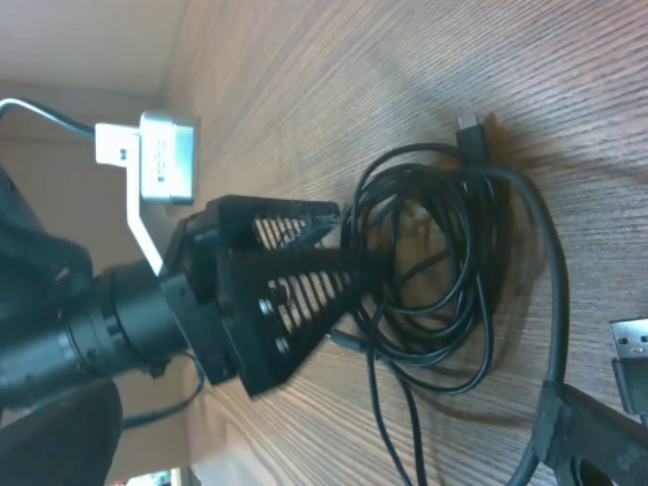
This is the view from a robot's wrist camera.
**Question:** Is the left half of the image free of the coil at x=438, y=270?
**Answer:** yes

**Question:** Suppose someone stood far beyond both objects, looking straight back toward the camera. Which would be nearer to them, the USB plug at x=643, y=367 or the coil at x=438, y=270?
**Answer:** the coil

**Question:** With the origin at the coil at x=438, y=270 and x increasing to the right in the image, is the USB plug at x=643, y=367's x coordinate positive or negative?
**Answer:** positive

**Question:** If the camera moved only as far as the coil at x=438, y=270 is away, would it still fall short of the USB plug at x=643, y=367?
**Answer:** no

